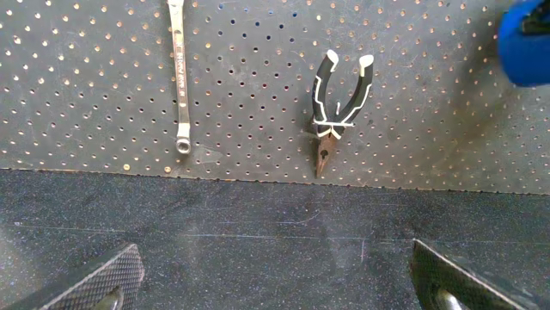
Q1. Based on the hand-eye camera, up or down to aim at the wrench at 179,77?
A1. The answer is up.

Q2. Check whether the blue roll at 524,39 sits less than 160 mm away from the jaw tips. Answer yes or no.
A2. No

Q3. How far away along the pointing direction is the wrench at 179,77 from the gripper fingertips?
A3. 235 mm more.

